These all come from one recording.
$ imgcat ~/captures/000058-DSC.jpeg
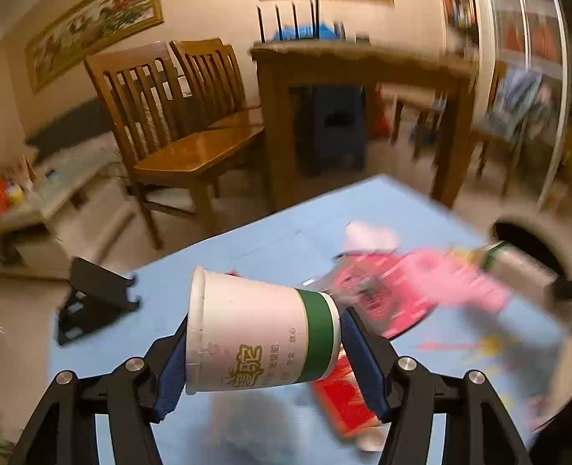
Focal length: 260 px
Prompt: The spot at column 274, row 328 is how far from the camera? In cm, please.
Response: I'd estimate 10.1 cm.

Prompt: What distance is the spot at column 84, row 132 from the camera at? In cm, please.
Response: It's roughly 183.7 cm from the lens.

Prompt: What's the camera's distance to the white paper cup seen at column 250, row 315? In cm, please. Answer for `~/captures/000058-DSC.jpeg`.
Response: Around 10.0 cm.

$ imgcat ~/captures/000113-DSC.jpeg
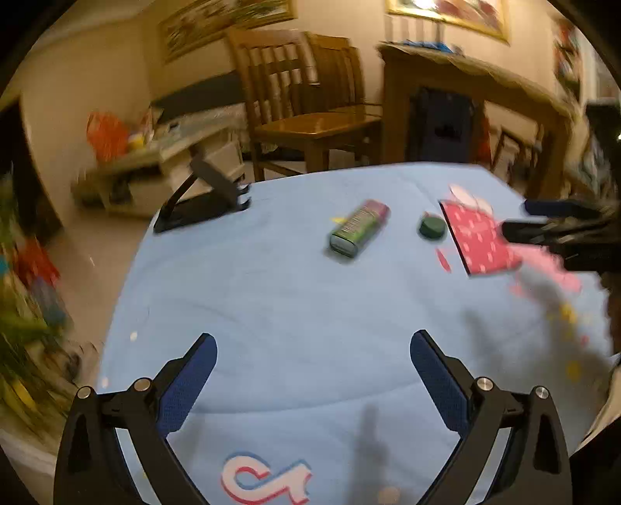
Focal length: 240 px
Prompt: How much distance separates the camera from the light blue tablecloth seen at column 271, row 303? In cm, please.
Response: 20.1 cm.

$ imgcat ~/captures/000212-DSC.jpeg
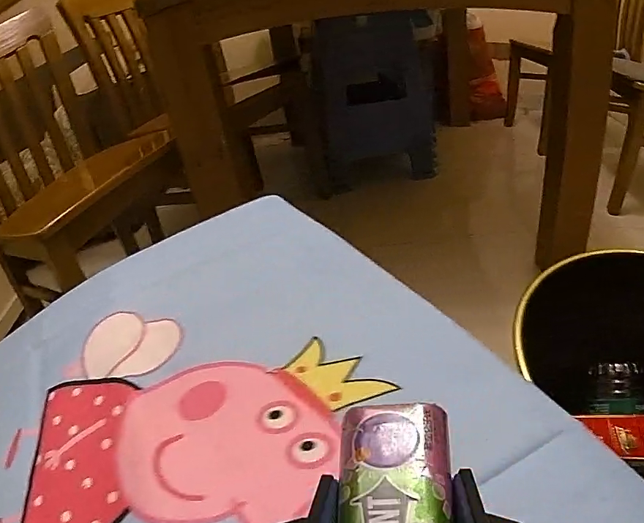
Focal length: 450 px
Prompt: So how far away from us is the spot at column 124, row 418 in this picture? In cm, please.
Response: That's 22.9 cm.

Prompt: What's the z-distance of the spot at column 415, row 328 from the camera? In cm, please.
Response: Maybe 24.8 cm.

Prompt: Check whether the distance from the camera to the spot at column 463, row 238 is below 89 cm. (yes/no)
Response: No

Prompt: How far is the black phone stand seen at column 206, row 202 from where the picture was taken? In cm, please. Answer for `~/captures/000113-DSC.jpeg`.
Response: Depth: 31.3 cm.

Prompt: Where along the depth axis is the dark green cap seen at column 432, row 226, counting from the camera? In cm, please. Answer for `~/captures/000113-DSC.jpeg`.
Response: Close to 23.8 cm.

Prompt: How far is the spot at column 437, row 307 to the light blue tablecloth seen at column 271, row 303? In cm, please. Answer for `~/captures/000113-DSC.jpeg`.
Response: approx 14.4 cm

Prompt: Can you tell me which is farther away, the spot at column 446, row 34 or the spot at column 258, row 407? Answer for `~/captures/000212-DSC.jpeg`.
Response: My answer is the spot at column 446, row 34.

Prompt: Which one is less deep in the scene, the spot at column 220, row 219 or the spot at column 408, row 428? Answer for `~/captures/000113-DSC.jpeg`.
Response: Closer: the spot at column 408, row 428

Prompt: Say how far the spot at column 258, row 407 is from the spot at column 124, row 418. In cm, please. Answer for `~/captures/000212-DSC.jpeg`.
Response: Around 8.4 cm, point to point.

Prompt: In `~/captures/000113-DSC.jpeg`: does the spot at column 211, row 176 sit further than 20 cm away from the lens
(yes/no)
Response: Yes

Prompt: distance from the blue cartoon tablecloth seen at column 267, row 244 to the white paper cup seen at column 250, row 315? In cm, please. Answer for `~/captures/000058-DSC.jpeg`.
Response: About 25.4 cm apart.

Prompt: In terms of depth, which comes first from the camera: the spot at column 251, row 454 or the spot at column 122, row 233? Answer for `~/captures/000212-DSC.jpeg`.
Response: It's the spot at column 251, row 454.

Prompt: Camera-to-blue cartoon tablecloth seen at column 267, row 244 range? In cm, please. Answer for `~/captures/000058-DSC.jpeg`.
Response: It's roughly 35.3 cm from the lens.

